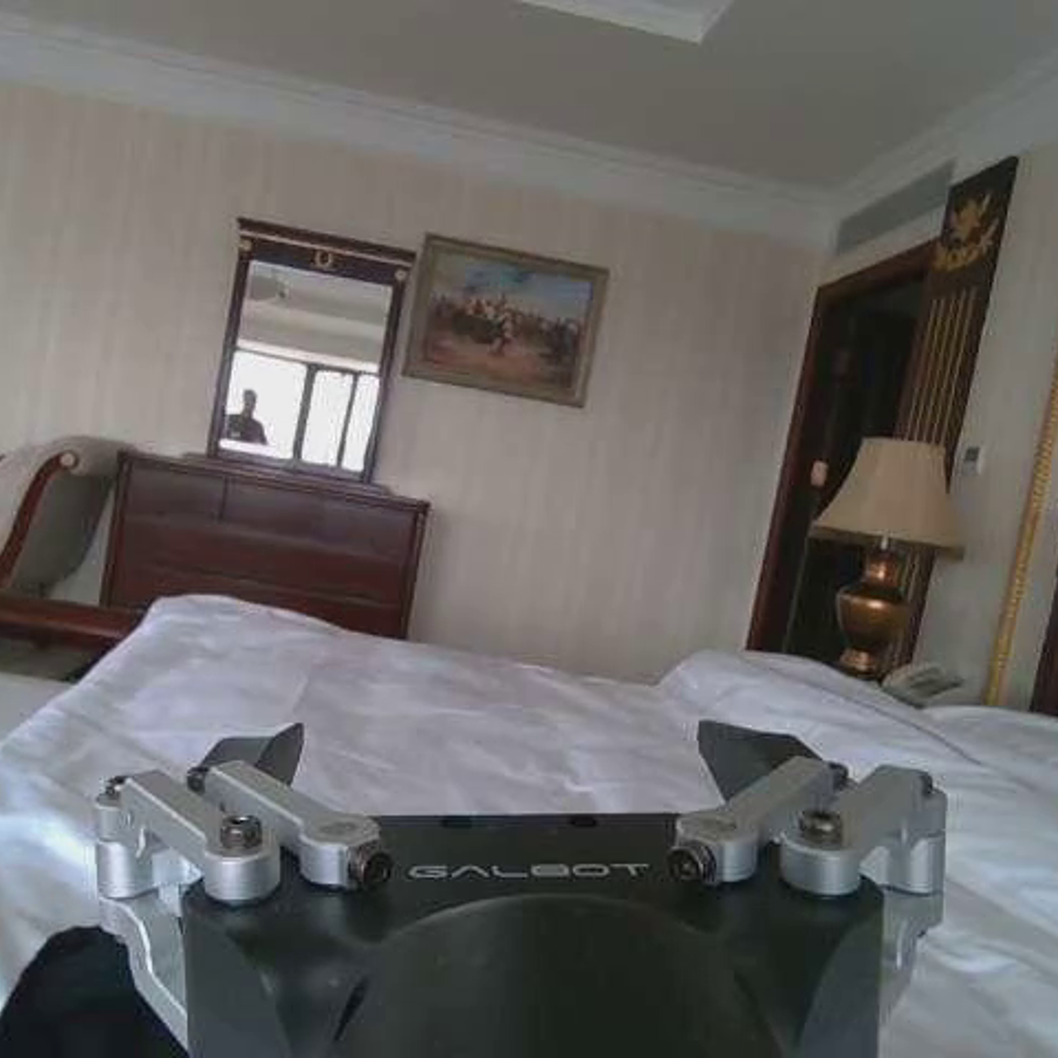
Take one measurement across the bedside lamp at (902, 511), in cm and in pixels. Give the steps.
Real span ≈ 58.6 cm
Opposite edges: (837, 620), (941, 448)
Span in the image = √((941 − 837)² + (620 − 448)²) = 201 px
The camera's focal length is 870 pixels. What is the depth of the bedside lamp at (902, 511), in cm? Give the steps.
Depth = focal length × real span / span in the image = 870 × 58.6 / 201 = 253.6 cm
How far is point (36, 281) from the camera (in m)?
3.562
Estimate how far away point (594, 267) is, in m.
3.756
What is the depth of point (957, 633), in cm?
256.2
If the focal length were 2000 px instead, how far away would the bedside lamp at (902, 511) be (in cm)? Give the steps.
Depth = focal length × real span / span in the image = 2000 × 58.6 / 201 = 583.1 cm
